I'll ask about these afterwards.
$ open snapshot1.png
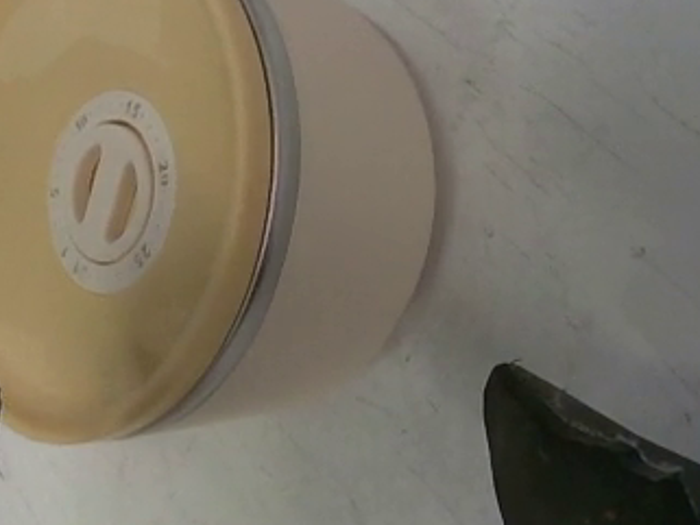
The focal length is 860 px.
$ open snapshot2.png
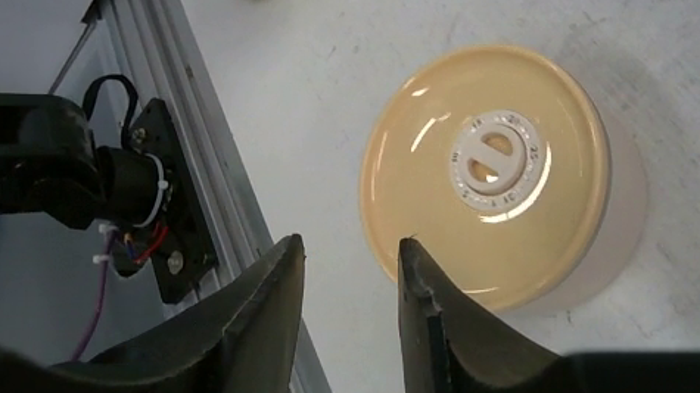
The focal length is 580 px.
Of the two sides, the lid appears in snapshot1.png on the left.
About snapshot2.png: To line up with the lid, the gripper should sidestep right.
